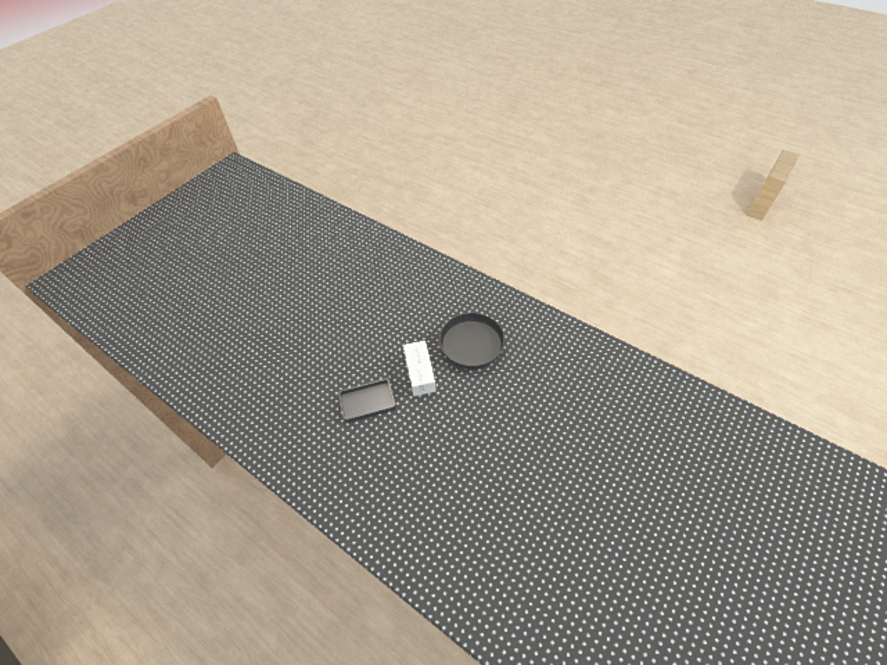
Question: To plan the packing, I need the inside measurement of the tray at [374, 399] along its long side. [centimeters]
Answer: Roughly 8 cm

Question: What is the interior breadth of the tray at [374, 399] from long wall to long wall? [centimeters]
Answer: Roughly 5 cm

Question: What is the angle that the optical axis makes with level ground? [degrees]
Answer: Roughly 54 degrees

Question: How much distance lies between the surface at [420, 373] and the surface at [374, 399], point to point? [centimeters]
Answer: Roughly 8 cm

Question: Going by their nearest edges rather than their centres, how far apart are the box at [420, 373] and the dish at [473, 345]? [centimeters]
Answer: Roughly 2 cm

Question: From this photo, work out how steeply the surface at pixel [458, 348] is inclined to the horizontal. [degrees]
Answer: Roughly 0 degrees

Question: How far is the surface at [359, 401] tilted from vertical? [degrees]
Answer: Roughly 90 degrees

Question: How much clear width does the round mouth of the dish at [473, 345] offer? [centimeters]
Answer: Roughly 10 cm

